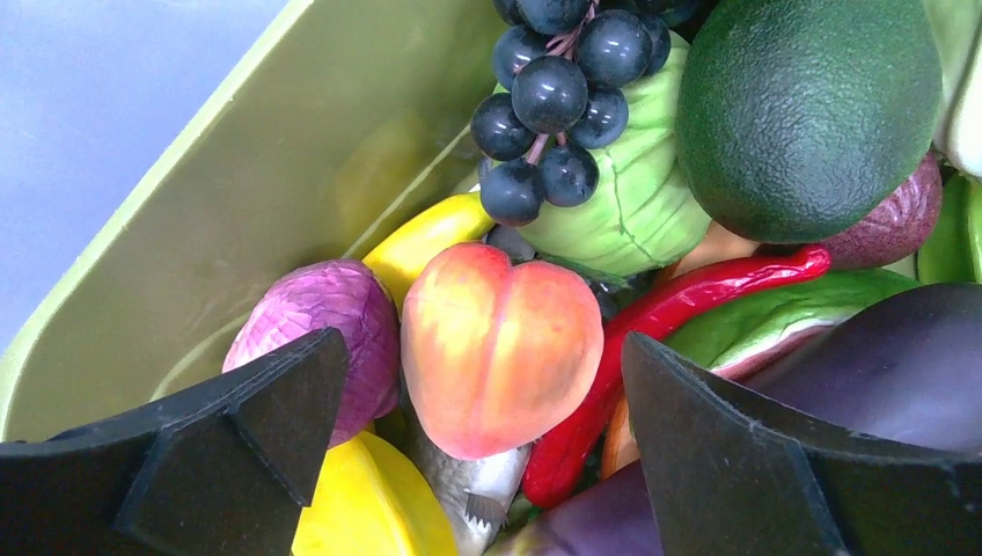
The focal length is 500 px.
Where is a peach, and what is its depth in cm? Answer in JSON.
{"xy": [500, 345], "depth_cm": 15.5}
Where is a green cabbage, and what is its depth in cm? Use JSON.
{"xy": [638, 197], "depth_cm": 15.9}
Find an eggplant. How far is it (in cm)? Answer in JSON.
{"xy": [892, 360], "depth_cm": 13.5}
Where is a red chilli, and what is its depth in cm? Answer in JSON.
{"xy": [684, 295], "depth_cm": 18.3}
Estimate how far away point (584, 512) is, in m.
0.19
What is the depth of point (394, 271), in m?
0.21
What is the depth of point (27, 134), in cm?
21.1
